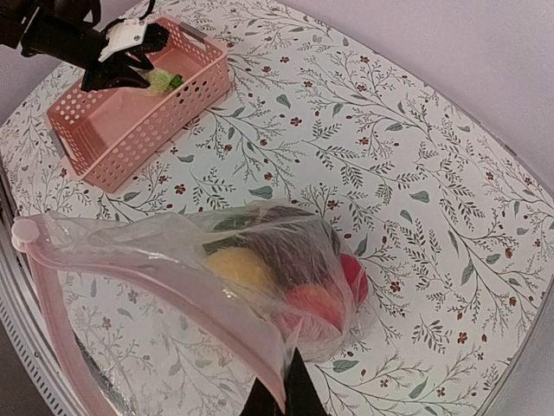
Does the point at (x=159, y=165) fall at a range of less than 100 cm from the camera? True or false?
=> true
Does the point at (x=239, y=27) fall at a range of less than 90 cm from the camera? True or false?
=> true
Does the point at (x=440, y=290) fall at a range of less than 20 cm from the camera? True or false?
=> false
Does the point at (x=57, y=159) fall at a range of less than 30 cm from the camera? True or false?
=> false
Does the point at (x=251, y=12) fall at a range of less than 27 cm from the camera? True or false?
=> false
